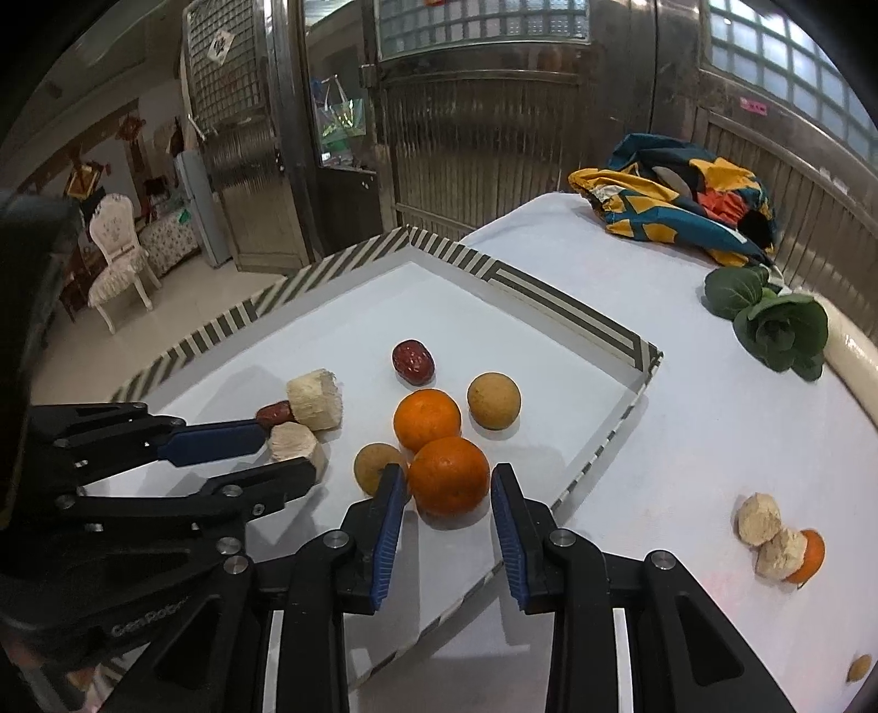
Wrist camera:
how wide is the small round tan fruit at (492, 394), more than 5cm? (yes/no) no
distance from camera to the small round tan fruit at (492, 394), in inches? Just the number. 6.2
